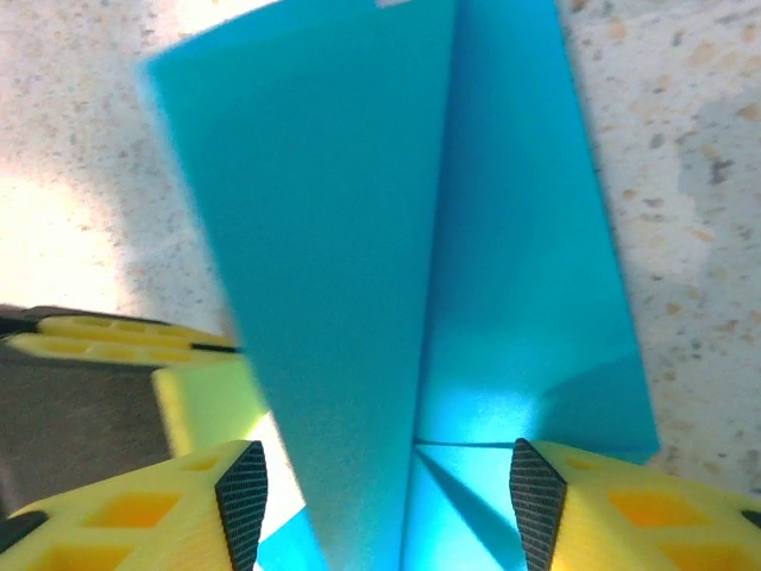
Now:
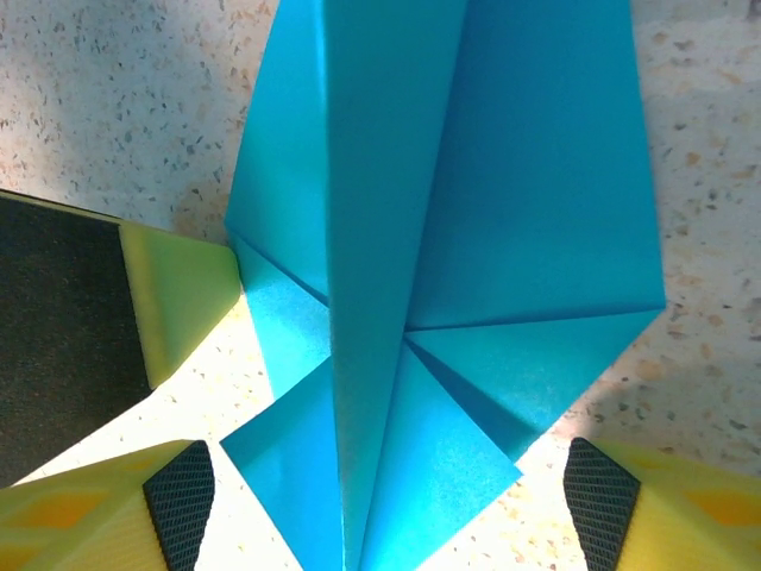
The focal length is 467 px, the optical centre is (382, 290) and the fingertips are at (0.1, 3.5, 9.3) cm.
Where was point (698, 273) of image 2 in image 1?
[689, 419]
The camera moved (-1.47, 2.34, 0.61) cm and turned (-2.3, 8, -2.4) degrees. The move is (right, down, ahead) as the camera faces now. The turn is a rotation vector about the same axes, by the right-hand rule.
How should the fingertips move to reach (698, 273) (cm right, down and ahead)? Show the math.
Match in image 1: (689, 419)
Lens distortion: small
Without the rotation = (689, 419) rotated by (2.3, -8, 2.4) degrees = (596, 401)
Parallax in y = 401 - 273 = 128 px
Pixels from centre = 401 - 290 = 111 px
Depth = (focal length * move down - pixels from centre * move ahead) / parallax = (467 * 2.34 - 111 * 0.61) / 128 = (1092.78 - 67.71) / 128 = 1025.07 / 128 = 8.0 cm
Right of the camera = (x - centre x) * depth / focal length = (698 - 382) * 8.0 / 467 = 5.4 cm
Down from the camera = (y - centre y) * depth / focal length = (273 - 290) * 8.0 / 467 = -0.3 cm
Offset = (right, down, depth) - fingertips = (5.4, -0.3, 8.0) - (0.1, 3.5, 9.3) = (5.3, -3.8, -1.3) cm
Would closing now pinch that exact spot? no
